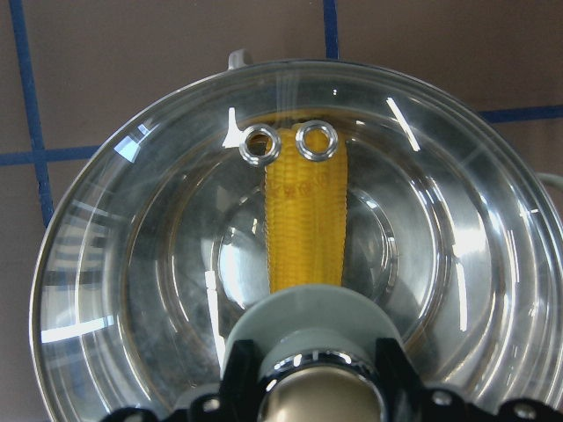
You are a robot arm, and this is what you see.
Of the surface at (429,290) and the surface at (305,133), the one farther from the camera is the surface at (429,290).
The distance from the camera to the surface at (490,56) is 31.3 centimetres.
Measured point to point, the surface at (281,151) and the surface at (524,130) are 21.6 centimetres apart.
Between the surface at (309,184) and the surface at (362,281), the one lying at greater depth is the surface at (362,281).
